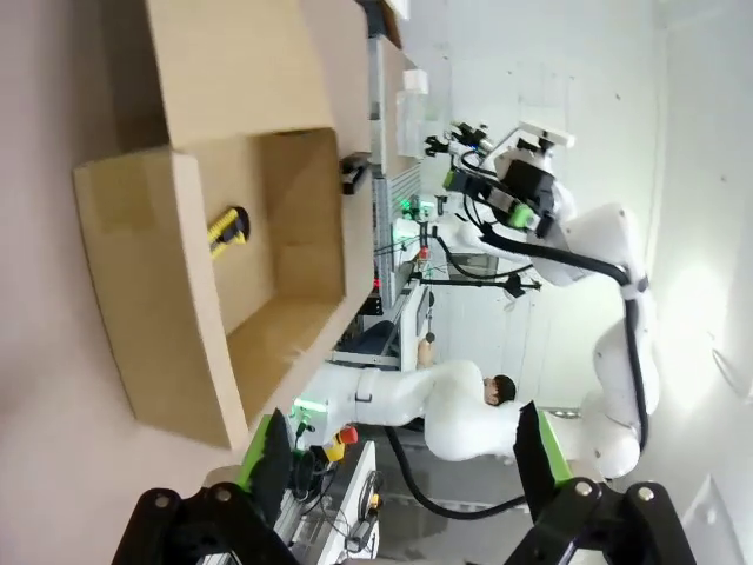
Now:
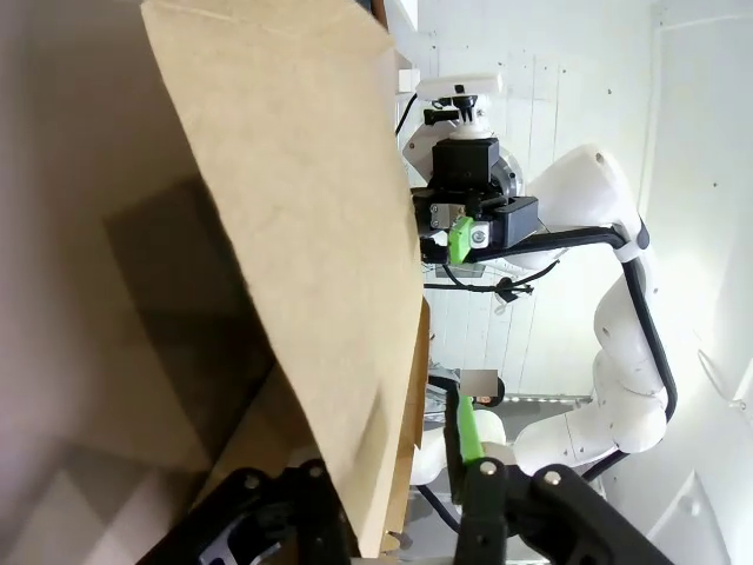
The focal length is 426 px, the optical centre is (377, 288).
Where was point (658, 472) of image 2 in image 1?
[674, 480]
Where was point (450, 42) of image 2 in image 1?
[460, 53]
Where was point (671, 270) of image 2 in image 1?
[684, 272]
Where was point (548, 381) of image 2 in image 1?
[565, 394]
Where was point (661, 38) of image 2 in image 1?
[666, 42]
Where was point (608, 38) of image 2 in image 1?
[614, 44]
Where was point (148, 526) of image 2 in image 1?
[57, 156]
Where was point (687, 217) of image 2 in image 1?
[698, 216]
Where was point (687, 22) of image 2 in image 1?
[688, 23]
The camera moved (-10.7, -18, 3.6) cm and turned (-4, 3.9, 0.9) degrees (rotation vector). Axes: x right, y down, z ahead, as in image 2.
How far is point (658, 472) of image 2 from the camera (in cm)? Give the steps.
In image 1: (674, 480)
Lens distortion: too large to triangulate
Estimated depth ≈ 224.9 cm
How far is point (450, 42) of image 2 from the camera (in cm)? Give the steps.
In image 1: (460, 53)
Lens distortion: too large to triangulate
Estimated depth ≈ 246.8 cm
